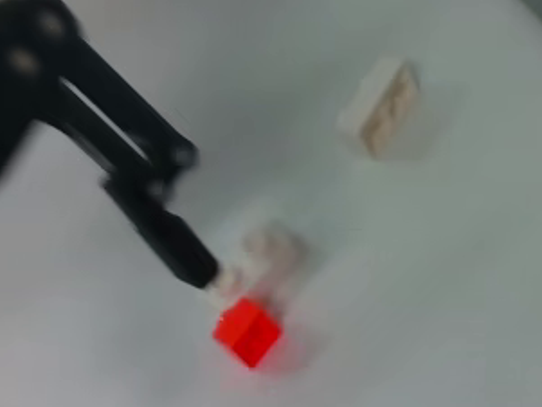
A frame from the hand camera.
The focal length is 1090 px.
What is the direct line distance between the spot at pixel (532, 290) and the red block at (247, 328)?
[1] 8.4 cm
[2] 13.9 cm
[1]
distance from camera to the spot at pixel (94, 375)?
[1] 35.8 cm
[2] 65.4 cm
[1]
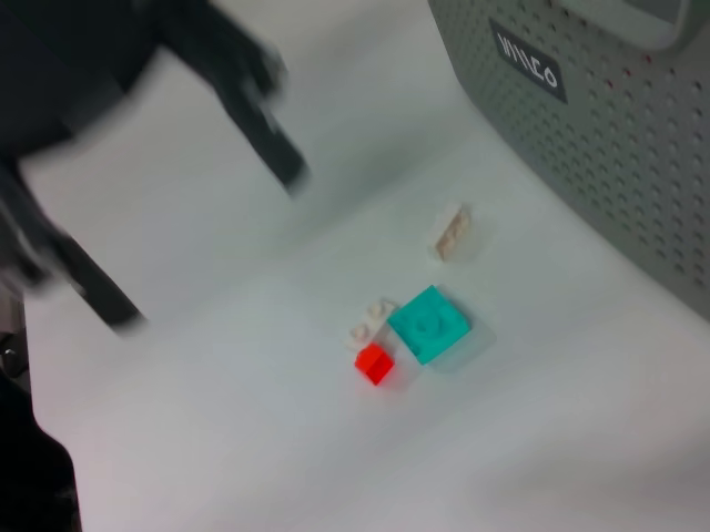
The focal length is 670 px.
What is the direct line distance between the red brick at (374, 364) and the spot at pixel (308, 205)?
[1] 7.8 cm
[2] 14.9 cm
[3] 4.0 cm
[2]
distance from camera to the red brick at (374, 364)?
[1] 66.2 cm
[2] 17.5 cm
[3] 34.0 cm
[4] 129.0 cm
[3]
